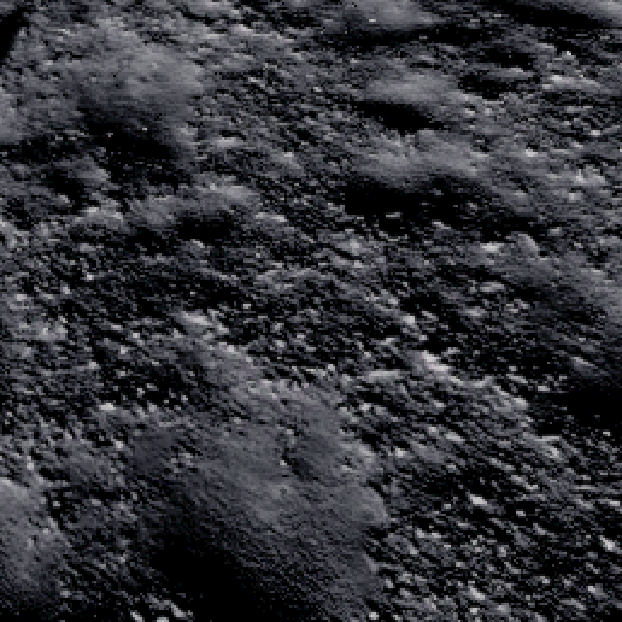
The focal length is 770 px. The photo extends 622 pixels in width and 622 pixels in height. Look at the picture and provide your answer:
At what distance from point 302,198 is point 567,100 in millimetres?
2411

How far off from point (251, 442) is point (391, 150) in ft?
9.12

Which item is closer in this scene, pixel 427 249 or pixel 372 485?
pixel 372 485

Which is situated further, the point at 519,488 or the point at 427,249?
the point at 427,249

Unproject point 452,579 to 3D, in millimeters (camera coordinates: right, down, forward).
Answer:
(654, 1294, 4583)

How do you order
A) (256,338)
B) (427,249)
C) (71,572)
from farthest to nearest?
(427,249)
(256,338)
(71,572)

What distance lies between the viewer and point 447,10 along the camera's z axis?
7542 millimetres

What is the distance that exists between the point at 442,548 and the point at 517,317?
1608 millimetres

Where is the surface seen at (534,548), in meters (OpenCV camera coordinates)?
(1.08, 1.14, 4.68)

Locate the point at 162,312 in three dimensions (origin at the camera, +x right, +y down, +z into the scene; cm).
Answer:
(-107, 0, 559)

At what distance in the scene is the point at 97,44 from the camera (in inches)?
298

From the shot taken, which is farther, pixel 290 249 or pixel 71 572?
pixel 290 249

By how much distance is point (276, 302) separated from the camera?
5.62 m

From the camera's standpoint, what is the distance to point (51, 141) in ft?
22.1

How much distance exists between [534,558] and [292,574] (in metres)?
1.23

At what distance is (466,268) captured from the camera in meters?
5.76

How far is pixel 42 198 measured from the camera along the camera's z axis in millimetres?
6304

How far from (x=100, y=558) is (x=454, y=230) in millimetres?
3277

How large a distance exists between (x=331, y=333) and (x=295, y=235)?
3.00 ft

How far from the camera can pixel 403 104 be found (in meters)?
6.83

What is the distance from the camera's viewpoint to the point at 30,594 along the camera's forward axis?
4.50 m

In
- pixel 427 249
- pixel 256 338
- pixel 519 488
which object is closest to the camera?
pixel 519 488

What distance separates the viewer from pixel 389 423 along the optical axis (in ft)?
16.7
